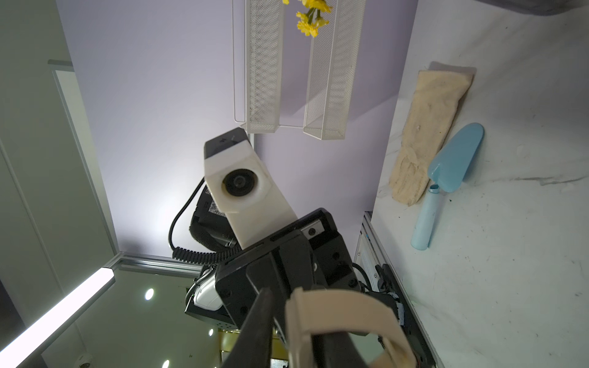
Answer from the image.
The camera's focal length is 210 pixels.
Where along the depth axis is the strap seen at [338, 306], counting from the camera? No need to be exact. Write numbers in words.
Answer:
Seventy-four millimetres.
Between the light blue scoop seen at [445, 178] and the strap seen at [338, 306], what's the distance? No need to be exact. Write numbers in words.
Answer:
Two hundred ninety-six millimetres.
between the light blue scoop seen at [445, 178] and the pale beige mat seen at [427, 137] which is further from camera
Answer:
The pale beige mat.
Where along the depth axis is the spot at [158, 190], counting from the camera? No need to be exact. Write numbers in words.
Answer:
Seven hundred thirty-two millimetres.
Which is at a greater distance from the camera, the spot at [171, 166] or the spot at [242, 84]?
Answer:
The spot at [171, 166].
